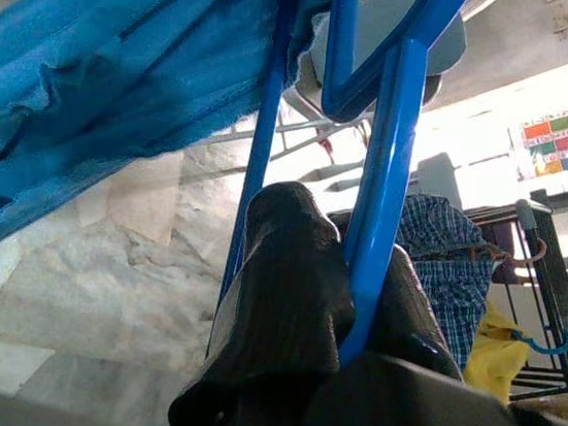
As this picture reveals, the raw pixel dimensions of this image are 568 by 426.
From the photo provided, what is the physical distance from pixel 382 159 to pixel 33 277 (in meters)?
0.895

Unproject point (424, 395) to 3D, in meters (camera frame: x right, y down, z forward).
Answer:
(0.019, 0.025, 0.057)

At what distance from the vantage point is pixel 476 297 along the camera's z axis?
77.0cm

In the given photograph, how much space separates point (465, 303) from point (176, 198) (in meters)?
0.738

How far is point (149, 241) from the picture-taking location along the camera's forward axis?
3.229 ft

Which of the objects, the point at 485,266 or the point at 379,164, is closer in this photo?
the point at 379,164

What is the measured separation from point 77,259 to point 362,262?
91.8 centimetres

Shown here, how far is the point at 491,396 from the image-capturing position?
0.064 m

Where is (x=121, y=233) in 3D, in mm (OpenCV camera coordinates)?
(-376, 48, 949)

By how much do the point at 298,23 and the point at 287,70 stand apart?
0.019 m

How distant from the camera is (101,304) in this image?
0.844 m

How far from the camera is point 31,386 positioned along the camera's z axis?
0.707 metres

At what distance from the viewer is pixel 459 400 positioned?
0.060 m

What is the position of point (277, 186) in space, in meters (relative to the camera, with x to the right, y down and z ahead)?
(-0.001, -0.005, 0.083)

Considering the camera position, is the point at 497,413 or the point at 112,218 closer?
the point at 497,413

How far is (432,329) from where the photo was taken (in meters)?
0.064

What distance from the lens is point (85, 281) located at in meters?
0.849

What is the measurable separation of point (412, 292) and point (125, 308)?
89.6 cm

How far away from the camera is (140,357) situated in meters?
0.840

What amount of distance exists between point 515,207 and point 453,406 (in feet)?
2.671
